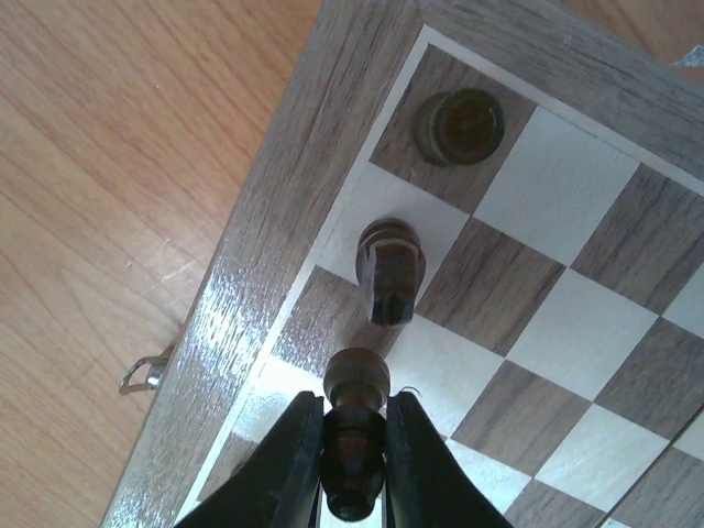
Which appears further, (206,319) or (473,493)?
(206,319)

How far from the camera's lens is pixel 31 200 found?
0.459ft

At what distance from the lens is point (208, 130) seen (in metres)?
0.132

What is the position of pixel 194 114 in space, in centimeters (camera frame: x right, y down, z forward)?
(-4.8, -4.5, 13.1)

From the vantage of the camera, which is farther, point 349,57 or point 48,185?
point 48,185

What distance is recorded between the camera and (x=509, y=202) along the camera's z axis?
0.109 m

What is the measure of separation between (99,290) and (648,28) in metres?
0.189

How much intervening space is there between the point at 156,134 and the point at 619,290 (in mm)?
142

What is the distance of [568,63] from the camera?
0.100 meters

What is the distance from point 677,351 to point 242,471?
120mm

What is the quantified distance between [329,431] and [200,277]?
0.080 metres

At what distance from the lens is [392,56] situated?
101 millimetres

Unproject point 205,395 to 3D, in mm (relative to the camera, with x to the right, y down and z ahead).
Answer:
(-45, 40, 130)

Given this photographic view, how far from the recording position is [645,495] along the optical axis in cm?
13.2

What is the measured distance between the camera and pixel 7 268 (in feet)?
0.482

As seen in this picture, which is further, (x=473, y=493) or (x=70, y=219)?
(x=70, y=219)

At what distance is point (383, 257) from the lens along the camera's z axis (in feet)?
0.263

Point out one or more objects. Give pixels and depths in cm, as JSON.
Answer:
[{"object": "dark knight", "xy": [391, 264], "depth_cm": 8.0}, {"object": "checked wooden chessboard", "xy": [276, 257], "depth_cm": 11.7}, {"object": "dark rook", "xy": [460, 124], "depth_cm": 7.6}]
